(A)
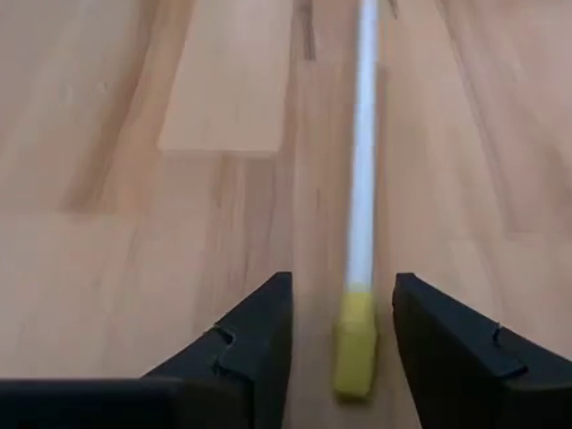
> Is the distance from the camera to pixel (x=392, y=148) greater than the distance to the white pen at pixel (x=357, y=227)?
Yes.
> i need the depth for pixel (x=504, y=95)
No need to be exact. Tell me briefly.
It's roughly 6 inches from the lens.
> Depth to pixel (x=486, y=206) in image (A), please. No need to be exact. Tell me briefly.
Roughly 5 inches from the viewpoint.
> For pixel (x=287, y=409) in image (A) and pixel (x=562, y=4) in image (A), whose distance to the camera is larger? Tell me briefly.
Pixel (x=562, y=4) in image (A) is farther.
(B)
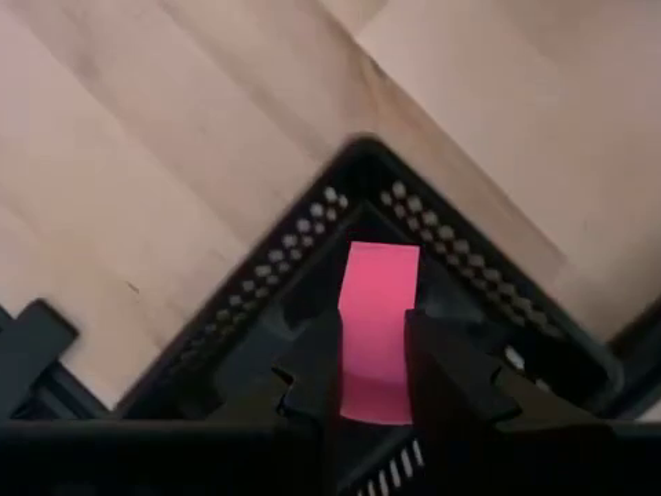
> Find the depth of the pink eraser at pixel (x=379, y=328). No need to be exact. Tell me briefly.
Around 4 inches.
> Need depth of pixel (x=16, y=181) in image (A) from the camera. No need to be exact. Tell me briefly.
5 inches from the camera.
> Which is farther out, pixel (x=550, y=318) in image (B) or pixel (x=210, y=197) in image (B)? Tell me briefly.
Pixel (x=210, y=197) in image (B) is the more distant one.
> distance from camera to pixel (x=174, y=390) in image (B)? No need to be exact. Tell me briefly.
Roughly 8 inches.
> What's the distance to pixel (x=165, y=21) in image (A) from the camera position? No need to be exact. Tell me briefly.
I'd say 7 inches.
